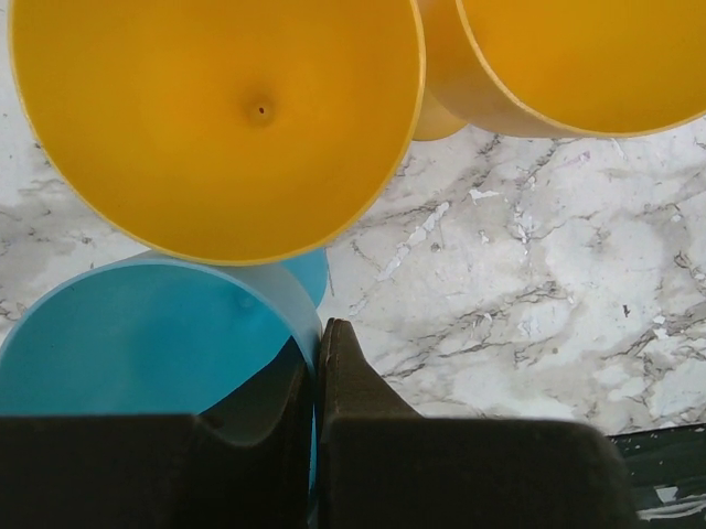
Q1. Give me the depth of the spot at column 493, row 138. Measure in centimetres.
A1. Approx. 28 centimetres

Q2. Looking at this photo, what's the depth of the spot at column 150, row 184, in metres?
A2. Approx. 0.12 metres

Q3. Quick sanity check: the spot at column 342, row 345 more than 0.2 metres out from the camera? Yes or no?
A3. No

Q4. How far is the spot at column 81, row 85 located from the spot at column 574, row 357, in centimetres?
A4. Approx. 31 centimetres

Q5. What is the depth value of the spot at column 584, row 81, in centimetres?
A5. Approx. 16 centimetres

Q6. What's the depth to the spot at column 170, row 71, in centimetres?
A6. Approx. 15 centimetres

